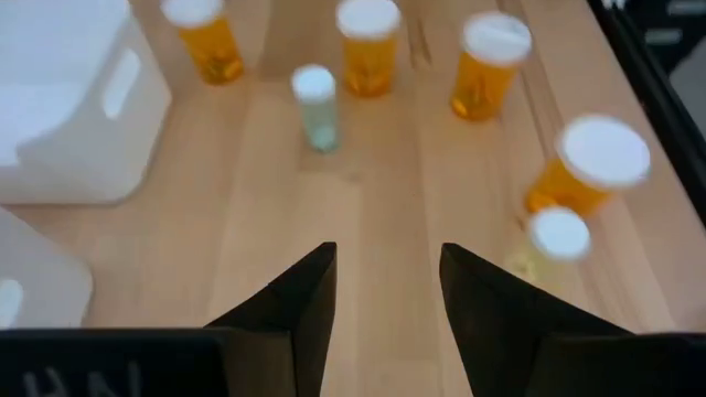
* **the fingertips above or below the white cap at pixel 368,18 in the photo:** Below
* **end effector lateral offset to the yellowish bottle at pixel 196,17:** Left 13.0cm
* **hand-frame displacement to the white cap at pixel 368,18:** Left 0.2cm / up 9.2cm / forward 18.6cm
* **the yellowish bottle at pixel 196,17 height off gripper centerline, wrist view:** Up 9.5cm
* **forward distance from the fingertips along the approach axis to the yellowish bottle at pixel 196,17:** 20.0cm
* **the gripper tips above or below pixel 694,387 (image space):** Above
